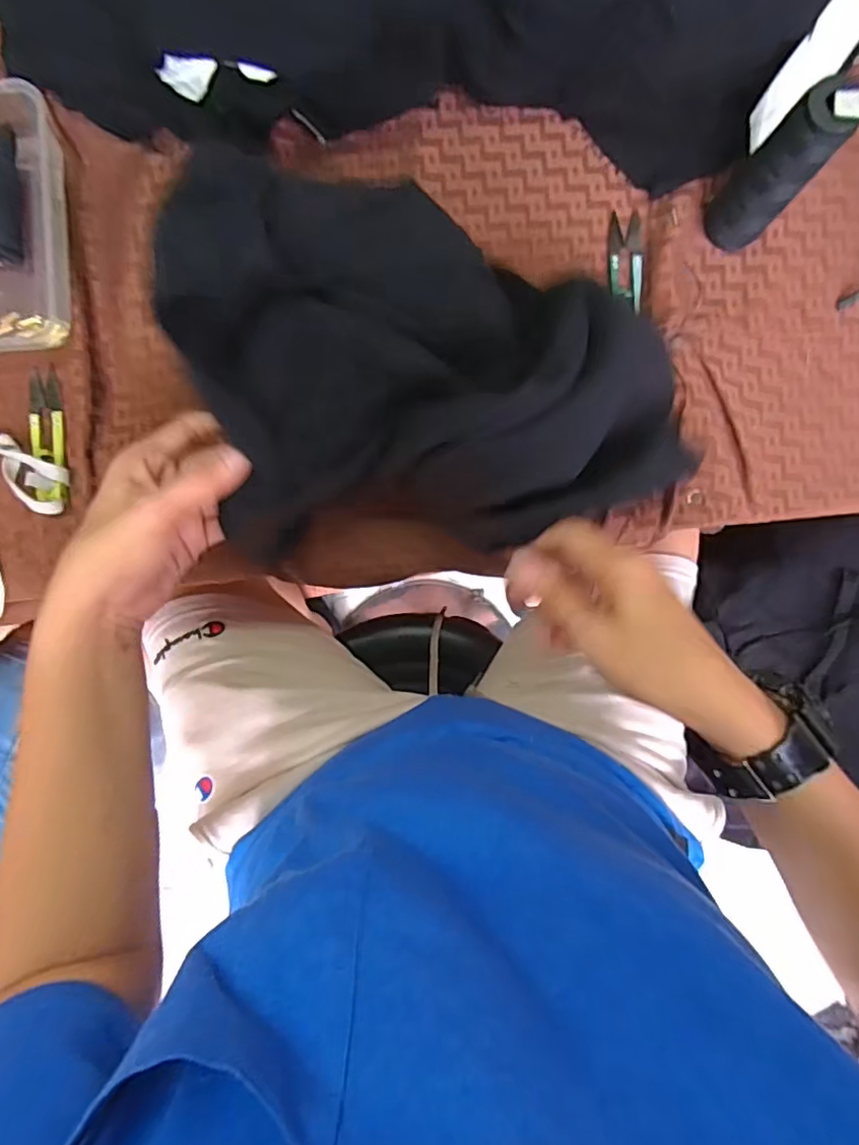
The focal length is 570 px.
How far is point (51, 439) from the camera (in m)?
0.400
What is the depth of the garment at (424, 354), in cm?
32.9
